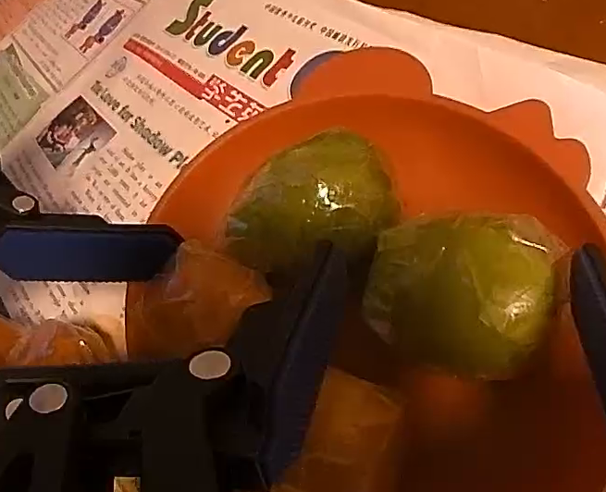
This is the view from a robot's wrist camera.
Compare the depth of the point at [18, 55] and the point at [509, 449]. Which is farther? the point at [18, 55]
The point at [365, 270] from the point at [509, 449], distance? 6.1 centimeters
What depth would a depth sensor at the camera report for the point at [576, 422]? 12.0 centimeters
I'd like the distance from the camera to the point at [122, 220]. 23.0 centimeters
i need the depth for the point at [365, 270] 15.5 centimeters
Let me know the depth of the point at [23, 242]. 14.5 centimeters
